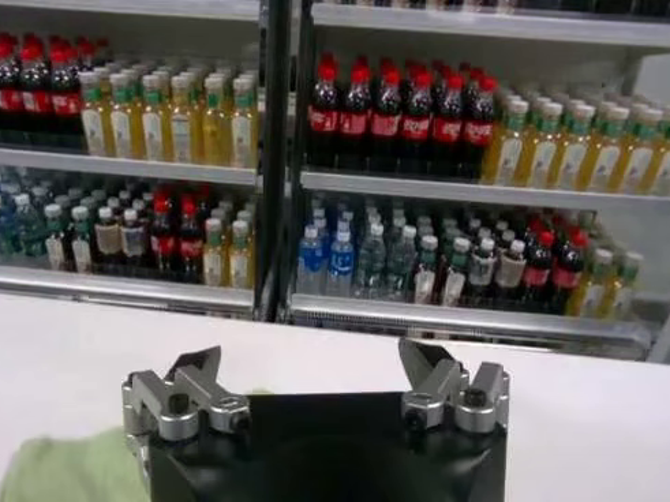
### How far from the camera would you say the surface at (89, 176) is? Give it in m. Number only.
1.32

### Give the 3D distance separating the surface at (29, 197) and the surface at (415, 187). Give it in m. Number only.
1.00

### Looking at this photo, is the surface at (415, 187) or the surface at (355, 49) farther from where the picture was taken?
surface at (355, 49)

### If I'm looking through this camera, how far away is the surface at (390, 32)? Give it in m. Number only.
1.22

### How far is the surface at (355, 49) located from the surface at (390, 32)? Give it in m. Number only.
0.10

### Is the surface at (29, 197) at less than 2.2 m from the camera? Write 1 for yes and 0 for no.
1

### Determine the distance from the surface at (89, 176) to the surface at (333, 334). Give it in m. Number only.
1.21

